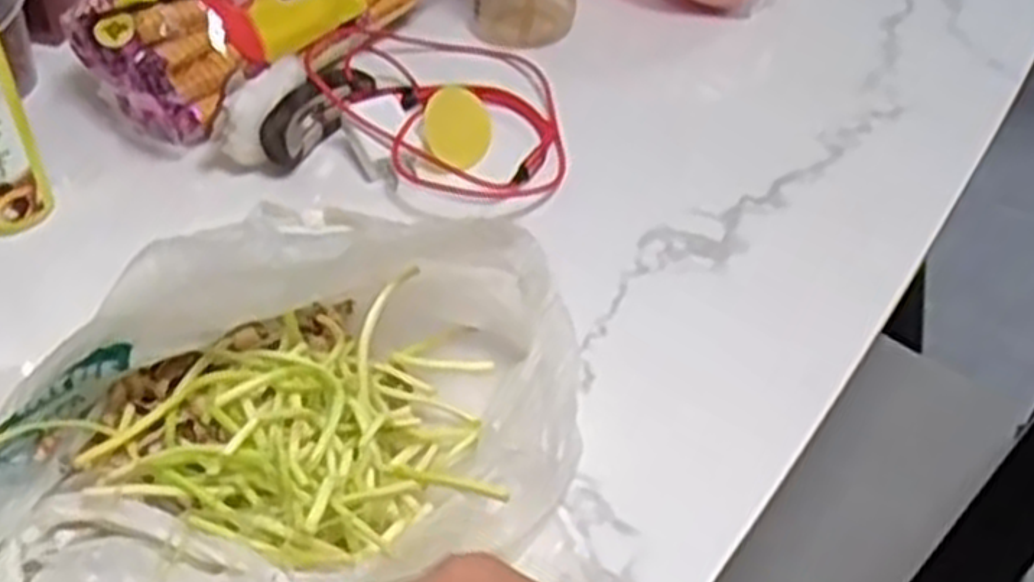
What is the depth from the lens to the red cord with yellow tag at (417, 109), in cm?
75.5
